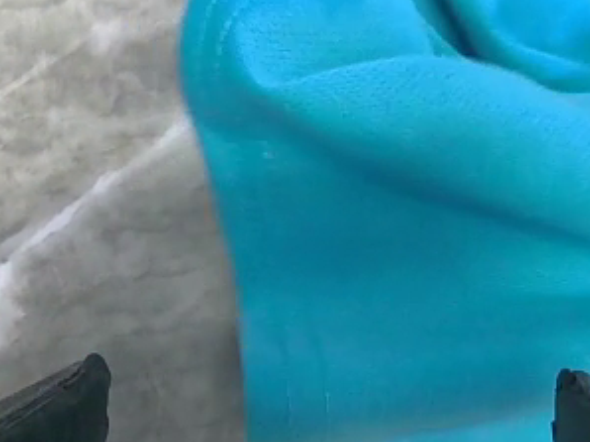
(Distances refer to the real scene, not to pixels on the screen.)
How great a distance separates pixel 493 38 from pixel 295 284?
0.079 metres

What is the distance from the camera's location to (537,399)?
0.185 m

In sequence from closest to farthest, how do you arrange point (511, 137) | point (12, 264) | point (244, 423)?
point (511, 137), point (12, 264), point (244, 423)

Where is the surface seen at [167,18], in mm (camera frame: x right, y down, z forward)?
(-30, -47, 191)

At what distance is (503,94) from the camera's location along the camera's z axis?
16.1 centimetres

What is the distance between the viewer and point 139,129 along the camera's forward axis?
190 mm

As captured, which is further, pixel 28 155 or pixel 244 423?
pixel 244 423

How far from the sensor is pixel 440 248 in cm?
18.1

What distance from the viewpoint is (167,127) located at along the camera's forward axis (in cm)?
19.2

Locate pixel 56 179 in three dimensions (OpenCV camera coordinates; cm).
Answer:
(-5.4, -0.9, 18.3)

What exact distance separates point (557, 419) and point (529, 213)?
0.156ft

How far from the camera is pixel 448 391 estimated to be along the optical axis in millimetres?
185

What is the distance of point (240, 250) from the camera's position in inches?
7.66

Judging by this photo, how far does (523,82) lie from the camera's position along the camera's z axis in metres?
0.164

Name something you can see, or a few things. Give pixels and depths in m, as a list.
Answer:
- hem (288, 417): 0.195 m

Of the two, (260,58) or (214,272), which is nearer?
(260,58)

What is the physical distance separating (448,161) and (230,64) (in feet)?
0.177
